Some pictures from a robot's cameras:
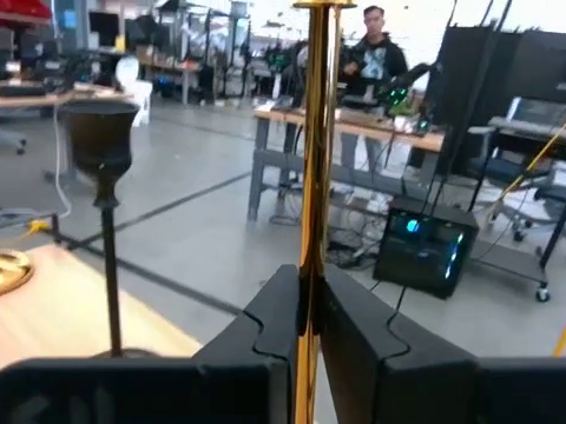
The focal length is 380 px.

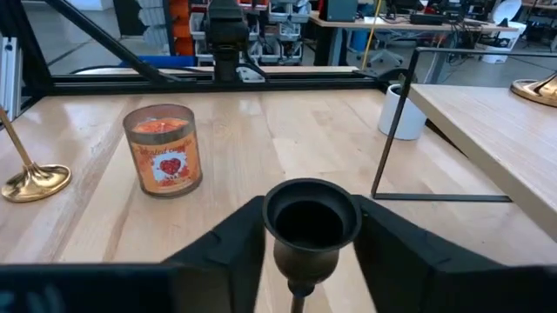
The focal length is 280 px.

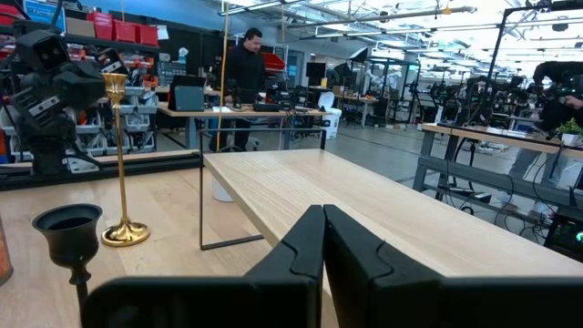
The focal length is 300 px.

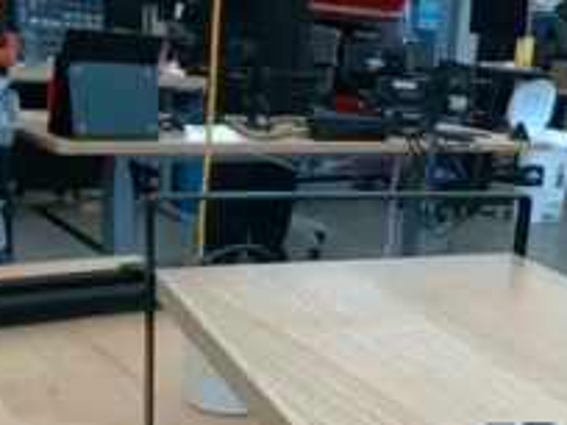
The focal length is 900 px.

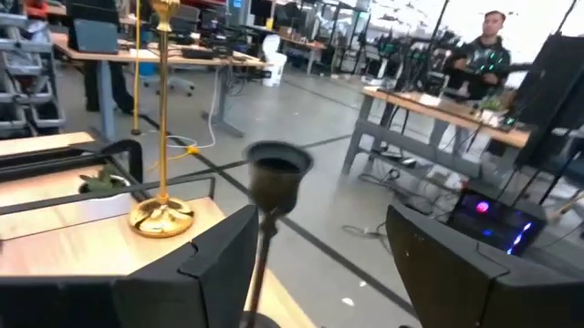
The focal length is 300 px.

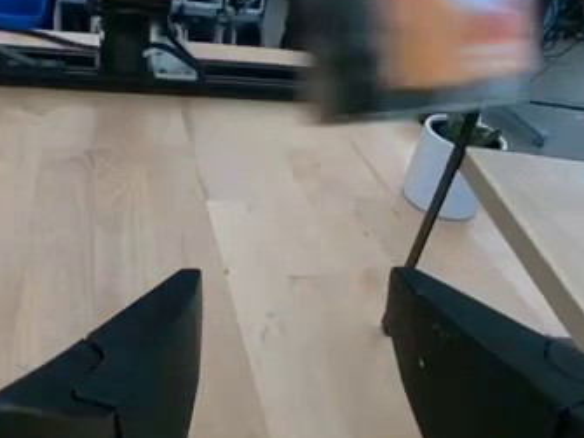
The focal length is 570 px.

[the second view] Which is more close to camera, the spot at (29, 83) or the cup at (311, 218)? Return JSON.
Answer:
{"answer": "cup at (311, 218)"}
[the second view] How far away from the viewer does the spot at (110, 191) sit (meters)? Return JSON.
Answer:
{"answer_m": 0.34}
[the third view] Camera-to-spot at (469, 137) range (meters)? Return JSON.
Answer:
{"answer_m": 2.18}
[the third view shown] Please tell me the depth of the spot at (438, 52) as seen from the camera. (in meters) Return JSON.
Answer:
{"answer_m": 4.74}
